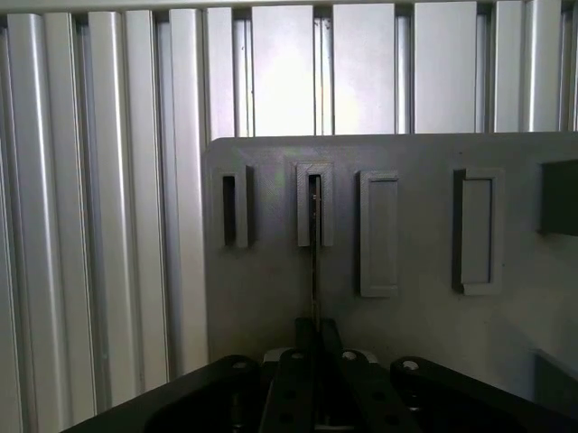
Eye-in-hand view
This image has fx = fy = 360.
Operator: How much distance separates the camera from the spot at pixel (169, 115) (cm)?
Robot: 17.7 cm
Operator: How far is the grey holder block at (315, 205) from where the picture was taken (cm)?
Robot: 15.3 cm
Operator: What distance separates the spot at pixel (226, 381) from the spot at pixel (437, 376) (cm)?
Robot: 5.7 cm
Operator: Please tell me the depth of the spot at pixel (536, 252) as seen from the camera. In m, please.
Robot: 0.168 m
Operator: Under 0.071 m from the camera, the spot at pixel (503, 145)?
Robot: no
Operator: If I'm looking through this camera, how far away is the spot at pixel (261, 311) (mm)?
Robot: 172 mm
